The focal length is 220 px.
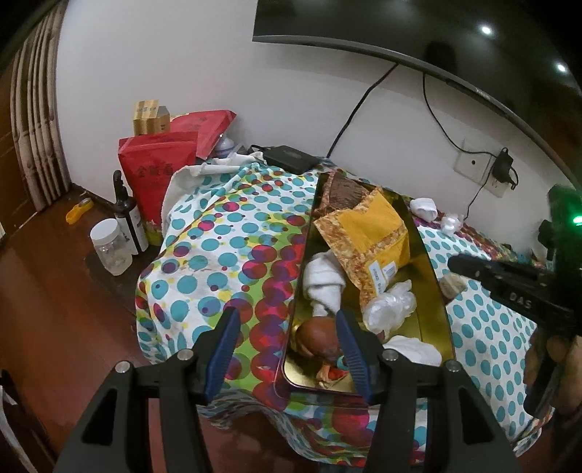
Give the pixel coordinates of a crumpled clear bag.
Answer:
(391, 305)

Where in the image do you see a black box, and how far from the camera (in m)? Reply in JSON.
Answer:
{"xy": [291, 158], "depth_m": 0.484}

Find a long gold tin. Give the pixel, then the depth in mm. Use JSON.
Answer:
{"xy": [424, 279], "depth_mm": 235}

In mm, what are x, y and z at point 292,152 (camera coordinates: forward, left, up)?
(506, -12, 237)

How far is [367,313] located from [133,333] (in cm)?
96.7

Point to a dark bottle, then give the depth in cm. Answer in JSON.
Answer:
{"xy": [127, 218], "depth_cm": 36.7}

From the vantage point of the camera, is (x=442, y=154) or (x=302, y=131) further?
(x=302, y=131)

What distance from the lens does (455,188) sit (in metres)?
0.43

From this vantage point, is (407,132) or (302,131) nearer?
(407,132)

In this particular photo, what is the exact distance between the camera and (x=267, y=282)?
0.827 ft

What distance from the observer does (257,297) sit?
9.28 inches

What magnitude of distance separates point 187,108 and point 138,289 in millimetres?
624

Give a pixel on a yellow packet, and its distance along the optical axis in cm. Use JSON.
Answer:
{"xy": [378, 233], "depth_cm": 22.5}

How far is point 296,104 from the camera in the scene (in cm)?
47.0

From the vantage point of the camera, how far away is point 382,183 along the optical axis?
1.678ft

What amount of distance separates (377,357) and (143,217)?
0.50 m

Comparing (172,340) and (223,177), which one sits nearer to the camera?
(172,340)

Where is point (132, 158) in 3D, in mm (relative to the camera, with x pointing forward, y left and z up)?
(334, 304, 181)

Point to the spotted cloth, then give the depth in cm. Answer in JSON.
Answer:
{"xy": [218, 255], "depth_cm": 27.2}

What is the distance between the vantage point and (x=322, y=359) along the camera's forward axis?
0.15 m

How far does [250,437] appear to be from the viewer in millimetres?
549

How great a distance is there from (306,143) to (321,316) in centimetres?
48.1

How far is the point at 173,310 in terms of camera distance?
8.22 inches
